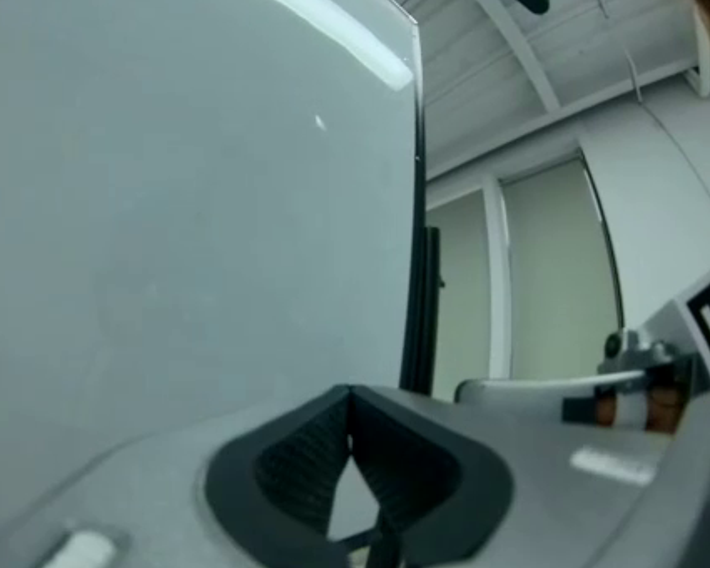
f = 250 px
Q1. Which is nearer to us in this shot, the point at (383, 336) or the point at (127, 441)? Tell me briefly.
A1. The point at (127, 441) is the nearer one.

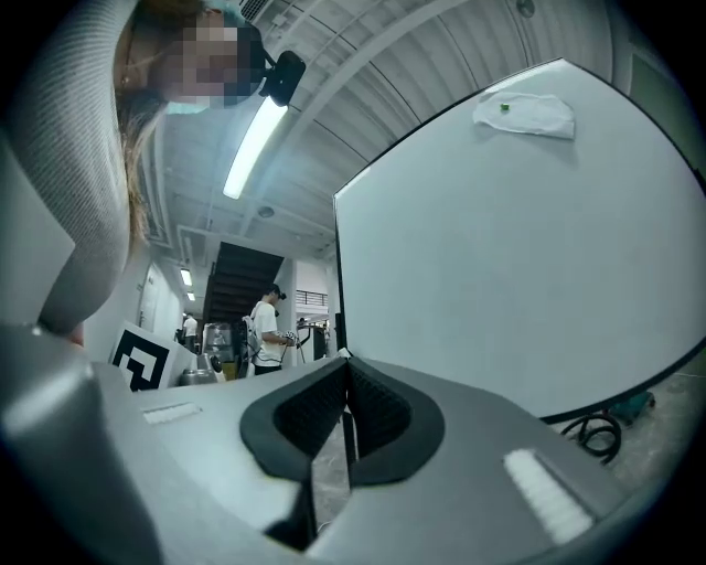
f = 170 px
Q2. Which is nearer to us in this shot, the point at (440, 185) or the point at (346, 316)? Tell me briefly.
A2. The point at (440, 185) is the nearer one.

